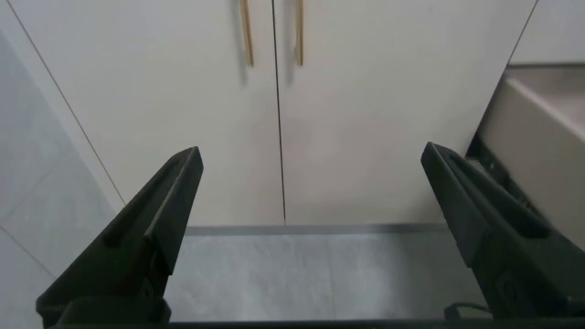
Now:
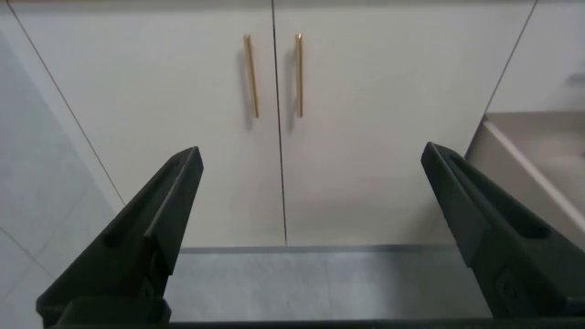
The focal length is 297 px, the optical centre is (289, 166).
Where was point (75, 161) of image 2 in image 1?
[50, 121]
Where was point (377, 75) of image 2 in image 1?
[387, 17]
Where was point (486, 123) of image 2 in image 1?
[509, 80]
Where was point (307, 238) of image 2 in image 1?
[307, 216]
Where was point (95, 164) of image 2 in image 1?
[73, 127]
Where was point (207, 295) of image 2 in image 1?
[199, 278]
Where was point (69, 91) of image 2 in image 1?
[38, 35]
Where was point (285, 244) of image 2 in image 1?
[284, 223]
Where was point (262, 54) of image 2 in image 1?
out of view
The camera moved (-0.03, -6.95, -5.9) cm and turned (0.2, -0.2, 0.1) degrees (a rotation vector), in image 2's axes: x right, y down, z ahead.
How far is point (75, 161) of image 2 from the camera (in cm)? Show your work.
Match in image 1: (50, 121)
Lens distortion: small
Without the rotation = (50, 121) rotated by (-0.2, 0.2, -0.1) degrees = (52, 123)
Disparity in y = 123 − 161 = -38 px
Pixels from centre = 123 − 166 = -43 px
Depth = (focal length × move down − pixels from centre × move ahead) / disparity = (297 × (-6.95) − (-43) × (-5.9)) / (-38) = (-2064.15 − 253.7) / (-38) = -2317.85 / (-38) = 61.0 cm
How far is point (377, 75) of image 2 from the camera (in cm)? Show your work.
Match in image 1: (387, 17)
Lens distortion: small
Without the rotation = (387, 17) rotated by (-0.2, 0.2, -0.1) degrees = (388, 18)
Disparity in y = 18 − 75 = -57 px
Pixels from centre = 18 − 166 = -148 px
Depth = (focal length × move down − pixels from centre × move ahead) / disparity = (297 × (-6.95) − (-148) × (-5.9)) / (-57) = (-2064.15 − 873.2) / (-57) = -2937.35 / (-57) = 51.5 cm
